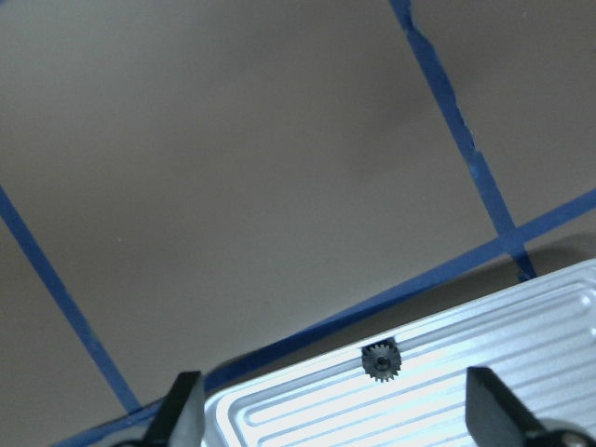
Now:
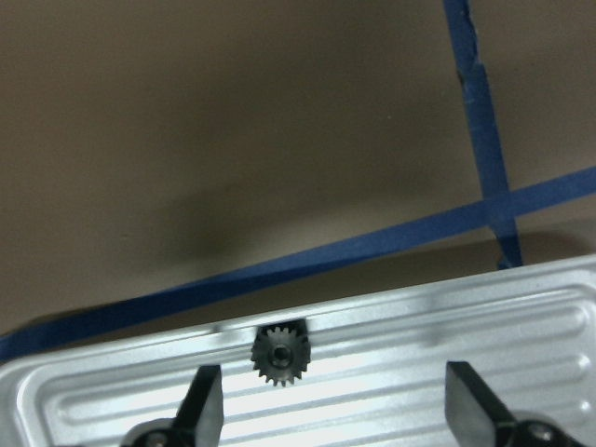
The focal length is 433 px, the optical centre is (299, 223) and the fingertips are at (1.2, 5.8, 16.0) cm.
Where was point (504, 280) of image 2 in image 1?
[524, 288]
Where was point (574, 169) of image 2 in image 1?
[559, 203]
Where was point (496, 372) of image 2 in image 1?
[532, 349]
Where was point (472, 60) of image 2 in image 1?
[472, 150]
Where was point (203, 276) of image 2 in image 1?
[320, 319]
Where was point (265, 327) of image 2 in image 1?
[368, 346]
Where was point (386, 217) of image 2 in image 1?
[433, 260]
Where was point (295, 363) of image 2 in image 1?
[392, 365]
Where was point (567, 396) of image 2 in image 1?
[587, 356]
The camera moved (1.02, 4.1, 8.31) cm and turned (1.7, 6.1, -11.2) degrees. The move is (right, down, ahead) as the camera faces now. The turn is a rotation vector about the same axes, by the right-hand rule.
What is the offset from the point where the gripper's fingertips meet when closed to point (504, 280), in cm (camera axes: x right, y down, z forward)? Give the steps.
Same point in image 1: (524, 288)
Lens distortion: small
Without the rotation = (524, 288) rotated by (-1.7, -6.1, 11.2) degrees = (453, 334)
Shift in y = 334 - 280 = 54 px
Pixels from centre = 334 - 223 = 111 px
Depth = (focal length * move down - pixels from centre * move ahead) / shift = (433 * 4.1 - 111 * 8.31) / 54 = (1775.3 - 922.41) / 54 = 852.89 / 54 = 15.8 cm
Right of the camera = (x - centre x) * depth / focal length = (504 - 299) * 15.8 / 433 = 7.5 cm
Down from the camera = (y - centre y) * depth / focal length = (280 - 223) * 15.8 / 433 = 2.1 cm
From the fingertips = (right, down, depth) - fingertips = (7.5, 2.1, 15.8) - (1.2, 5.8, 16.0) = (6.3, -3.7, -0.2) cm
Between the fingers? no
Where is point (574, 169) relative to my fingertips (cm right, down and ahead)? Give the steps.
Same point in image 1: (559, 203)
Lens distortion: small
Without the rotation = (559, 203) rotated by (-1.7, -6.1, 11.2) degrees = (498, 260)
Shift in y = 260 - 169 = 91 px
Pixels from centre = 260 - 223 = 37 px
Depth = (focal length * move down - pixels from centre * move ahead) / shift = (433 * 4.1 - 37 * 8.31) / 91 = (1775.3 - 307.47) / 91 = 1467.83 / 91 = 16.1 cm
Right of the camera = (x - centre x) * depth / focal length = (574 - 299) * 16.1 / 433 = 10.2 cm
Down from the camera = (y - centre y) * depth / focal length = (169 - 223) * 16.1 / 433 = -2.0 cm
From the fingertips = (right, down, depth) - fingertips = (10.2, -2.0, 16.1) - (1.2, 5.8, 16.0) = (9.0, -7.8, 0.1) cm
Between the fingers? no
